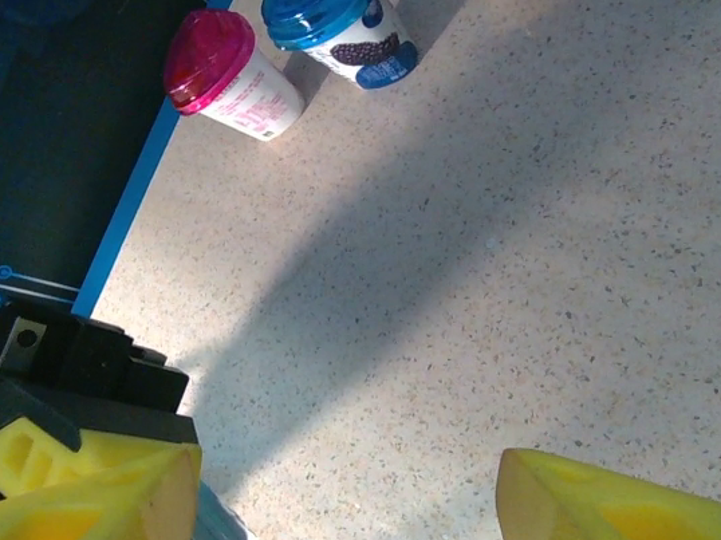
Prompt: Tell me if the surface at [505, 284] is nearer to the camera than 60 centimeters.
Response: yep

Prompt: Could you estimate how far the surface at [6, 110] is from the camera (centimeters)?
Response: The camera is 57.9 centimeters from the surface at [6, 110].

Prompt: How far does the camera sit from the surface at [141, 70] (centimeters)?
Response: Around 67.7 centimeters.

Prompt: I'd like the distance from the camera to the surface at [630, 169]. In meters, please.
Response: Its depth is about 0.325 meters.

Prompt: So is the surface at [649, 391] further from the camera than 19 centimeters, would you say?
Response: yep

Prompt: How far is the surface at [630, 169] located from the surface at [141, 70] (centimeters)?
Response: That's roughly 60.6 centimeters.

